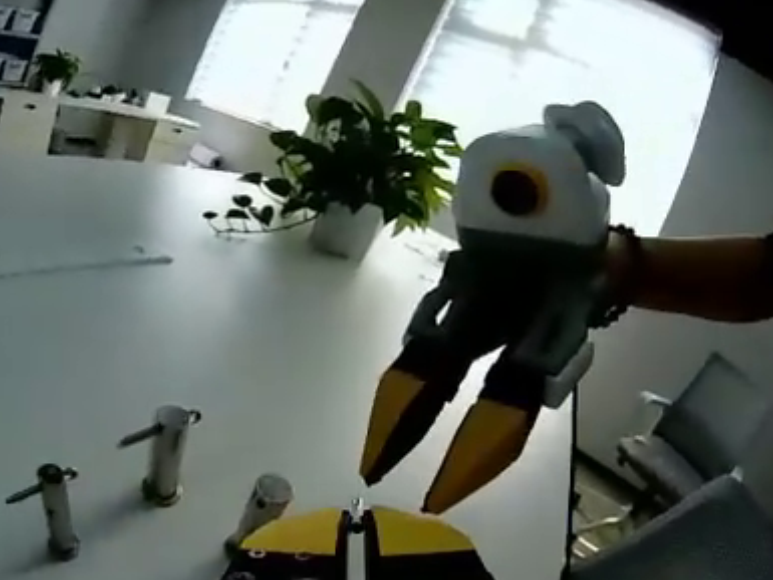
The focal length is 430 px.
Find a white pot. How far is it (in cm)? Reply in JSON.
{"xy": [344, 233], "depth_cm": 84.6}
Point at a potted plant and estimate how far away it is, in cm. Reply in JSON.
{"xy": [59, 69], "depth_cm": 217.8}
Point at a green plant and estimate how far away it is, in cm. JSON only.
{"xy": [370, 155], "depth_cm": 77.9}
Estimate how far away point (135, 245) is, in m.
0.530
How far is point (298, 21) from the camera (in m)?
2.959
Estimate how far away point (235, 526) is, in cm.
23.4
